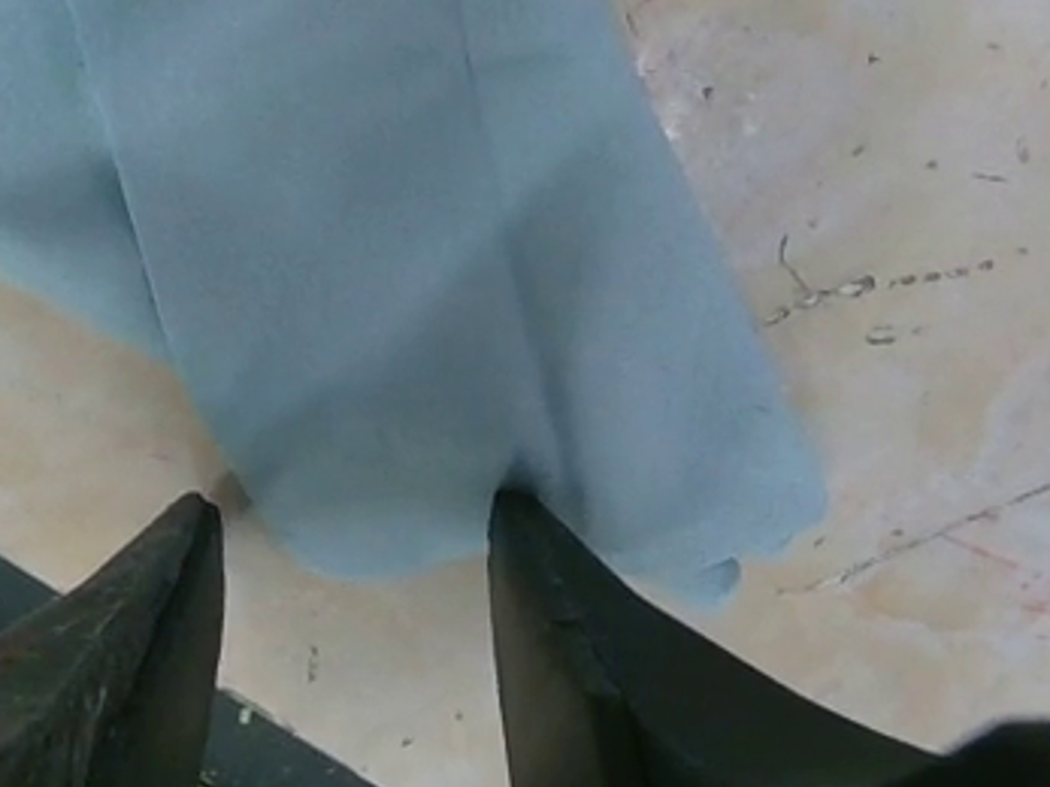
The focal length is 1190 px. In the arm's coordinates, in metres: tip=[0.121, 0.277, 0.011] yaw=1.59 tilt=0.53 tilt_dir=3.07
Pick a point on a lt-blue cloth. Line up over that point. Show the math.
Lt-blue cloth: at (264, 83)
Where the gripper would land: (360, 503)
Offset right in the image ≈ -0.011 m
Offset up in the image ≈ 0.052 m
Image right, in the arm's axes = (cos(yaw), sin(yaw)) = (cos(1.59), sin(1.59)) = (-0.019, 1.000)
Image up, in the arm's axes = (-sin(yaw), cos(yaw)) = (-1.000, -0.019)
Move = offset right × image right + offset up × image up = -0.011 × (-0.019, 1.000) + 0.052 × (-1.000, -0.019) = (-0.052, -0.012) m
Target = tip + move = (0.121, 0.277) + (-0.052, -0.012) = (0.069, 0.265) m
Length of the move = √((-0.052)² + (-0.012)²) = 0.053 m
Lined up before the move (within 0.02 m)? 0.053 ≥ 0.02, so no
